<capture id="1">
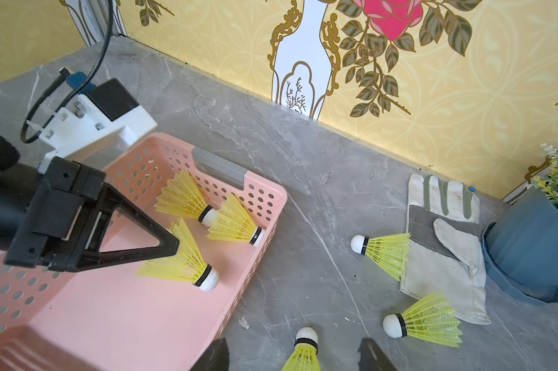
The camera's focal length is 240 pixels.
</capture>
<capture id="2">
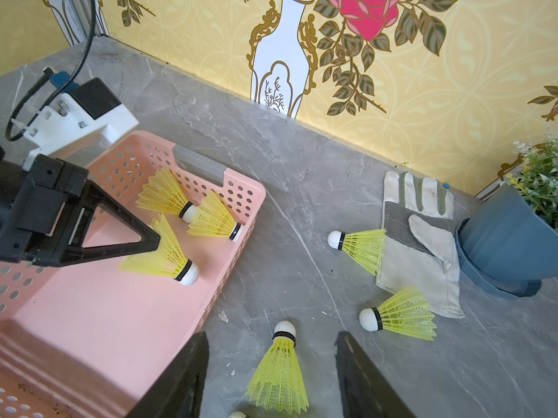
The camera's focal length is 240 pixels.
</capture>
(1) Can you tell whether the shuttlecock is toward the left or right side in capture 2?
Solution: Right.
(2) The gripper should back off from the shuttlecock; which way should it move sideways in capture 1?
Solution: Left.
